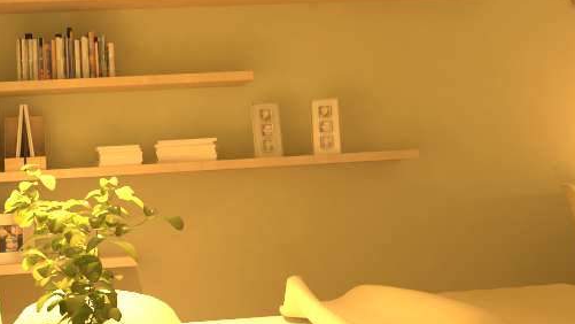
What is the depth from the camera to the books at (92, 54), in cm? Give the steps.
Opposite edges: (91, 30), (94, 77)
True size across the view: about 22.1 cm
Size in pixels = sqrt((94 - 91)^2 + (77 - 30)^2) = 47 px
Focal length: about 1020 px
Depth = focal length * true size / size in pixels = 1020 * 22.1 / 47 = 479.6 cm
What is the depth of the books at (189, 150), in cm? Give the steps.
Opposite edges: (157, 151), (216, 150)
True size across the view: about 27.6 cm
Size in pixels = sqrt((216 - 157)^2 + (151 - 150)^2) = 59 px
Depth = focal length * true size / size in pixels = 1020 * 27.6 / 59 = 477.2 cm
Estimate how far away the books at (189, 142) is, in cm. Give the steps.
Opposite edges: (155, 144), (216, 140)
True size across the view: about 28.7 cm
Size in pixels = sqrt((216 - 155)^2 + (144 - 140)^2) = 61 px
Depth = focal length * true size / size in pixels = 1020 * 28.7 / 61 = 479.9 cm
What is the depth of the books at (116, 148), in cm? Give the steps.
Opposite edges: (96, 149), (140, 147)
True size across the view: about 20.5 cm
Size in pixels = sqrt((140 - 96)^2 + (149 - 147)^2) = 44 px
Depth = focal length * true size / size in pixels = 1020 * 20.5 / 44 = 475.2 cm
